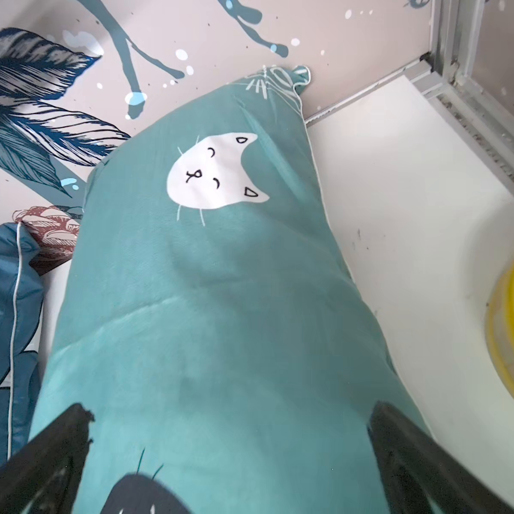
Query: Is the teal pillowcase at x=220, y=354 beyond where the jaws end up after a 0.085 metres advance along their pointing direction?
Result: no
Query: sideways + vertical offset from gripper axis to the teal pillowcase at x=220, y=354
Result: left 0.006 metres and down 0.029 metres
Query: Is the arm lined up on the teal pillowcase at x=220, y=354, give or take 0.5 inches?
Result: no
